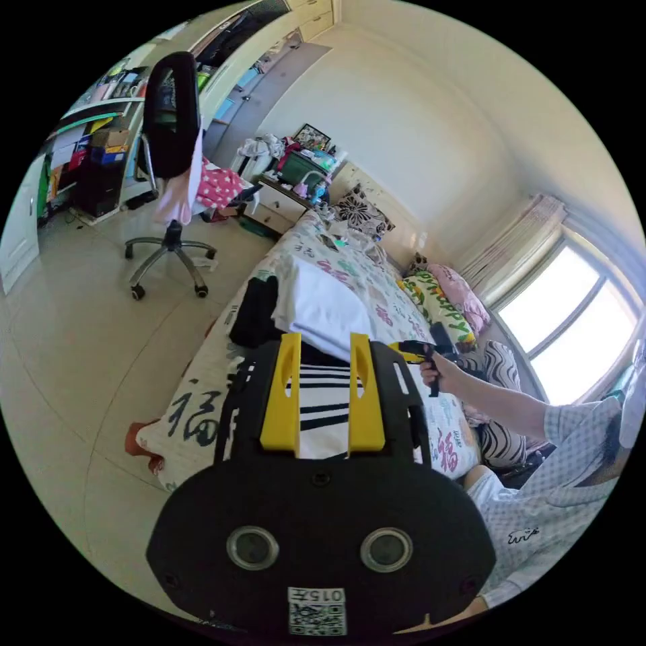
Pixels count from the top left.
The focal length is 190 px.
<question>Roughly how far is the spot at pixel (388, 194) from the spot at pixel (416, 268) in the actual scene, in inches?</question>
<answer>About 46.0 inches.</answer>
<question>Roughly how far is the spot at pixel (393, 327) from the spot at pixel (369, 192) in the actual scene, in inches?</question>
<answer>About 82.4 inches.</answer>
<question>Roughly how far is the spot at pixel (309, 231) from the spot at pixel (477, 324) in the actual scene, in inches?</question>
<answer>About 85.1 inches.</answer>
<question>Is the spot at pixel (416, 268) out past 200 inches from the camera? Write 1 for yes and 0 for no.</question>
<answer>0</answer>
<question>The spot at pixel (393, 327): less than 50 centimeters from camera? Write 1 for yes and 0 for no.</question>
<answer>0</answer>
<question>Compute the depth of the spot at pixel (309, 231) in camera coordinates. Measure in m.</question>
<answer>Close to 1.447 meters.</answer>
